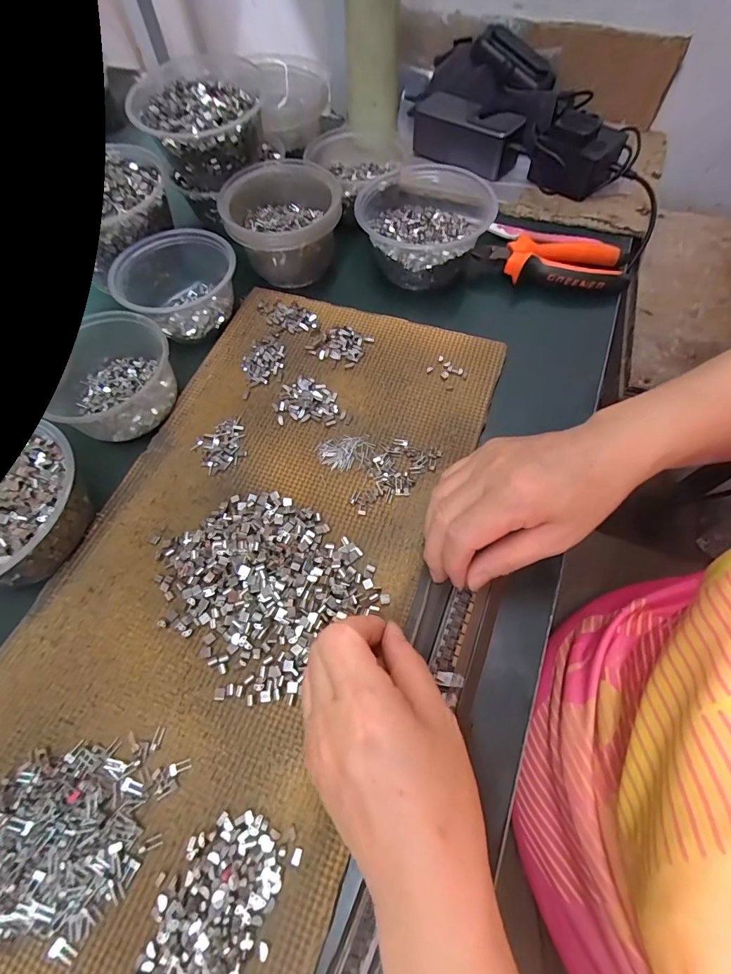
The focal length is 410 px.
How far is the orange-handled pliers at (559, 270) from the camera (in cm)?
43.2
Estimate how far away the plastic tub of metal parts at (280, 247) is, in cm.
42.5
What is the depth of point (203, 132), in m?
0.39
